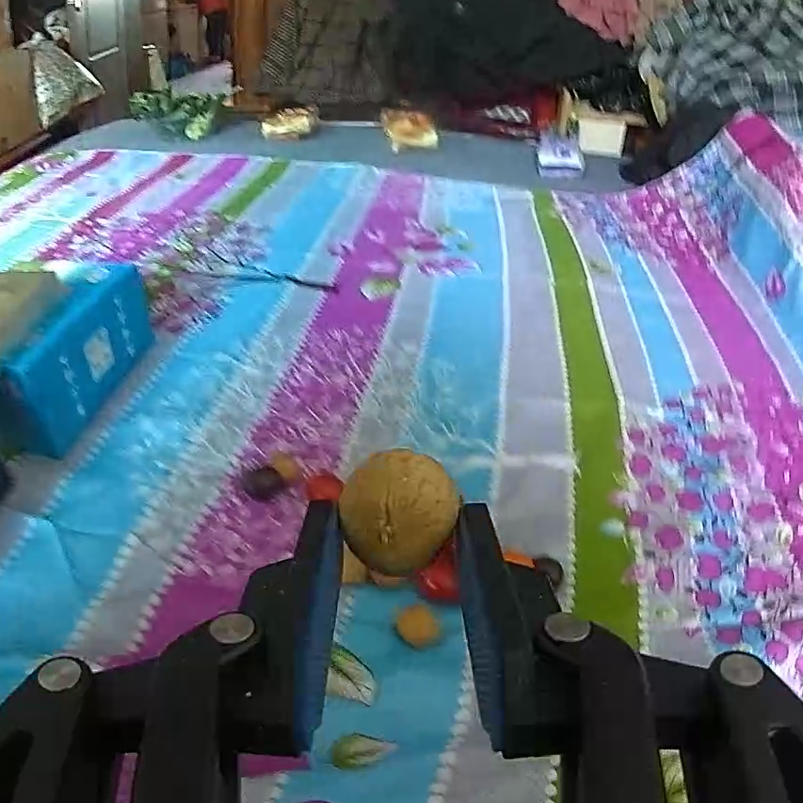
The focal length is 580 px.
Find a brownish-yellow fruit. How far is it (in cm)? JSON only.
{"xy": [401, 504], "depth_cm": 11.1}
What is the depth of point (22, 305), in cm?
35.3
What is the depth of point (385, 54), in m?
1.664
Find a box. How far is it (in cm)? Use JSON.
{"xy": [77, 355], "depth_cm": 40.1}
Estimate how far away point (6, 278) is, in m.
0.379
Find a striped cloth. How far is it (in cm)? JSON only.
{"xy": [715, 385], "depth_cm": 51.1}
